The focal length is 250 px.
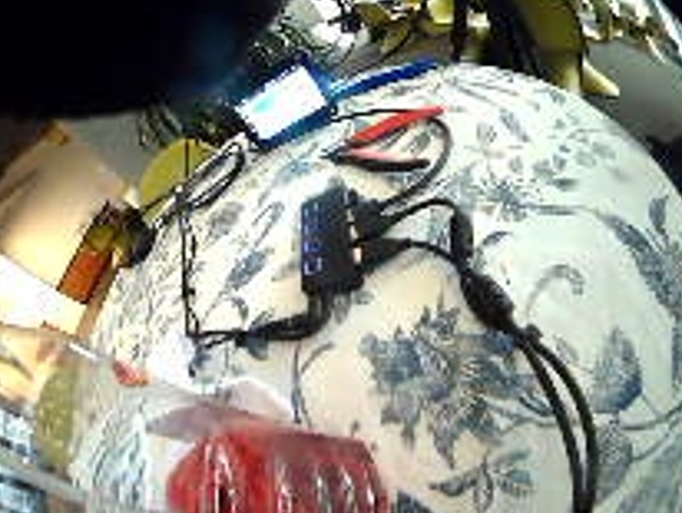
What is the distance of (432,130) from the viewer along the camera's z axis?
220 mm

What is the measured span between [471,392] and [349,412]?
0.210 feet

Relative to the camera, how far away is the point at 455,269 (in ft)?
0.455

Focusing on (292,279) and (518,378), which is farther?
(292,279)

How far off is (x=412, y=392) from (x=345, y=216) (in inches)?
4.90

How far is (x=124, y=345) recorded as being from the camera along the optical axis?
27.3 cm

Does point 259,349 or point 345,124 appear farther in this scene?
point 345,124

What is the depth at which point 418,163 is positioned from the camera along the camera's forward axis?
0.633ft

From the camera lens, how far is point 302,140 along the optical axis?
330 millimetres

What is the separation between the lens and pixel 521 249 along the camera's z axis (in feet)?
0.417

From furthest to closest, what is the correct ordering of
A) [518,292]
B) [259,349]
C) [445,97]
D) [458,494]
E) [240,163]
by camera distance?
1. [240,163]
2. [445,97]
3. [259,349]
4. [518,292]
5. [458,494]

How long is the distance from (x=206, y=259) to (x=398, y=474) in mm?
286

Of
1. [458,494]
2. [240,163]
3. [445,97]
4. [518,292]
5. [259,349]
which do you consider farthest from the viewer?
[240,163]

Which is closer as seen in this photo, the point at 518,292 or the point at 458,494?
the point at 458,494

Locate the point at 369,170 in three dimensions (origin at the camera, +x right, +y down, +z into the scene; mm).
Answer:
(26, -78, 223)

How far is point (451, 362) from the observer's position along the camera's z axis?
114 millimetres

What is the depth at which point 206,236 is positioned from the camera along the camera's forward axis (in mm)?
312

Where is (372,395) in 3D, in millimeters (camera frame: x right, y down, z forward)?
(18, 73, 120)

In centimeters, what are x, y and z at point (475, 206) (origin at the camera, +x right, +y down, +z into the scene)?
(8.8, -3.4, 15.6)

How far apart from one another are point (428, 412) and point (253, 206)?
0.273 meters

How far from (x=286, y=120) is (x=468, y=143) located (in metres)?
0.246

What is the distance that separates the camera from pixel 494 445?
0.082 m

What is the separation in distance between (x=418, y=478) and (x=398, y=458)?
0.046 feet
